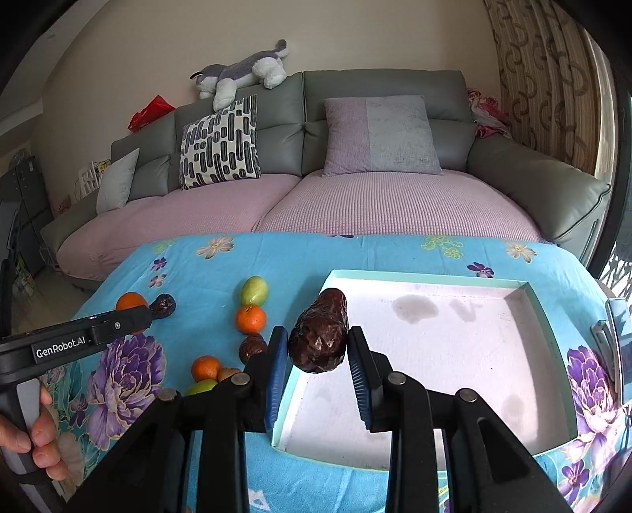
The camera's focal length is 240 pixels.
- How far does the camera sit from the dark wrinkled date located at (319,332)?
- 4.3 in
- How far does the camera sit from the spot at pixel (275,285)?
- 13.8 in
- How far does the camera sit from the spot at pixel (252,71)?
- 34.5 in
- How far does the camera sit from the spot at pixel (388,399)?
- 2.8 in
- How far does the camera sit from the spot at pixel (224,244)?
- 18.4 in
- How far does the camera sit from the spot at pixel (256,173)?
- 34.3 in
